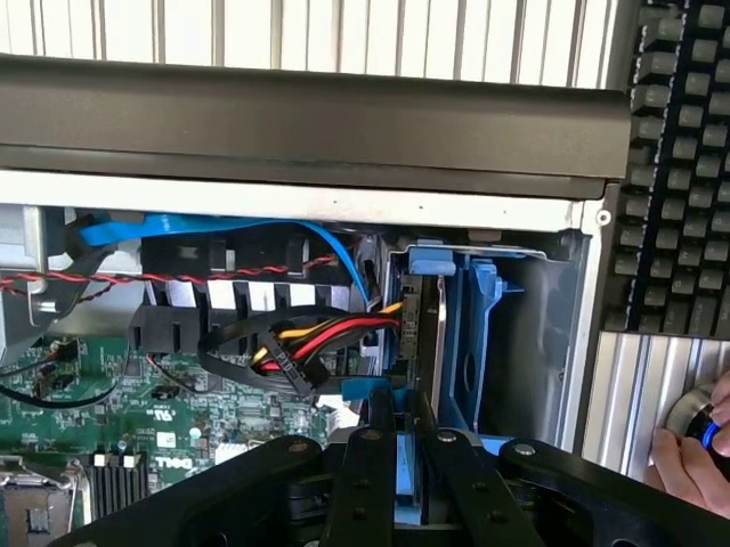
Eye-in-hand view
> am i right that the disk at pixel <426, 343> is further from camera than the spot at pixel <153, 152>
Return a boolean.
true
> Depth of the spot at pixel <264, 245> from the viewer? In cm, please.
21.7 centimetres
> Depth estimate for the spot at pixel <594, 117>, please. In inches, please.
5.7 inches
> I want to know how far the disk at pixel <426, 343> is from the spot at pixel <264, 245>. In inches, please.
3.7 inches
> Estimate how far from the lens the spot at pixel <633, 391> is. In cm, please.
34.7 centimetres
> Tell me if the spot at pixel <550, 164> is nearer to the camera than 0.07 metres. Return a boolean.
false
